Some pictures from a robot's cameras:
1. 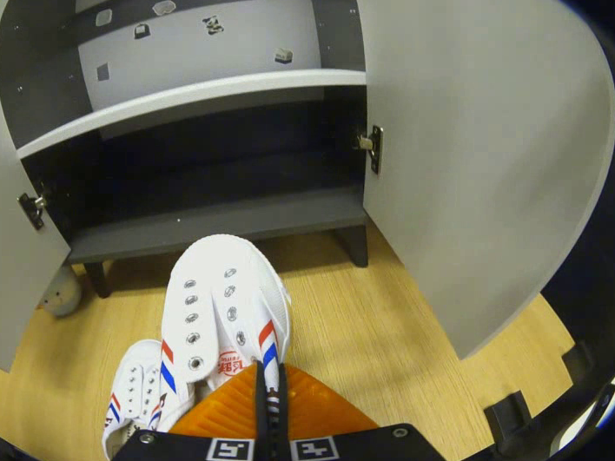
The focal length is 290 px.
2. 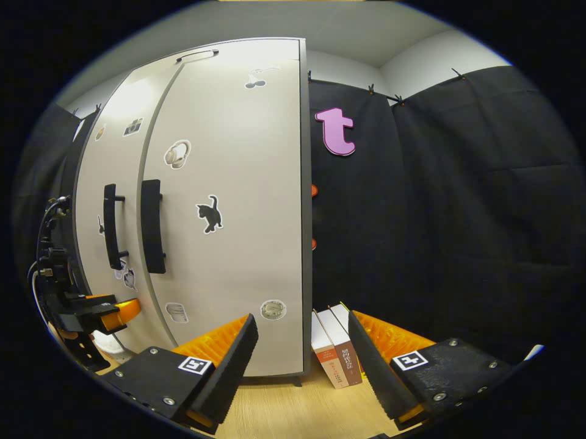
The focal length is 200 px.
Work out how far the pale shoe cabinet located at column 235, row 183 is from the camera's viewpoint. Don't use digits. Eleven inches.
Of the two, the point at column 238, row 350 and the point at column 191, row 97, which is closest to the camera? The point at column 238, row 350.
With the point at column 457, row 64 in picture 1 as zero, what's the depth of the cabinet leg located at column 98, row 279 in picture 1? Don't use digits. Ten inches.
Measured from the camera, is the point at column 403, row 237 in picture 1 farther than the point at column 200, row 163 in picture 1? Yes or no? No.
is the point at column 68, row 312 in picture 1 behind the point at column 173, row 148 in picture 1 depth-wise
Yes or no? No.
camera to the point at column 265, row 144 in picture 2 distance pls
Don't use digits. Eleven inches.
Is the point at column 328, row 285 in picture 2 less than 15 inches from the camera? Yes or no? No.
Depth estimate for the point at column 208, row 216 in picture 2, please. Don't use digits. Ten inches.
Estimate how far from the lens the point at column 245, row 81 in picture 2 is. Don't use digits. Eleven inches.
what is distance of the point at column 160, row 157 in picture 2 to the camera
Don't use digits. Nine inches.
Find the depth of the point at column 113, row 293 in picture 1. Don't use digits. Seventeen inches.
